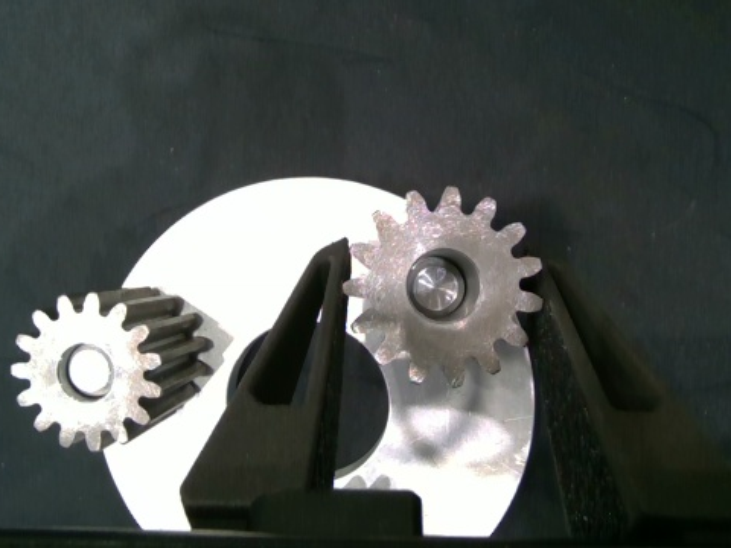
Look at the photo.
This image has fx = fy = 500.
Is it the pin at column 436, row 285 or the white disc at column 256, row 229 that's farther from the camera?
white disc
Distance from camera to the smaller gear at column 86, row 370 minus distance to the pointed-tooth silver gear at column 442, row 329: what is it (centimeters)? Digits only.
3.0
Compute the depth of the surface at column 523, row 407 in camera coordinates. I need it in centimeters. Digits only.
14.6
Less than 14 centimetres between the lens and the surface at column 323, row 299?
yes
At what distance from the camera does the surface at column 632, row 160 appear (centimeters)? Digits only.
14.7
From the camera, how far is the surface at column 654, row 340 (centimeters)? Digits only.
14.9
Could you estimate how far the surface at column 663, row 315 is from the camera (centimeters)? Digits only.
14.8
The surface at column 457, row 38 closer than 10 centimetres to the lens?
no
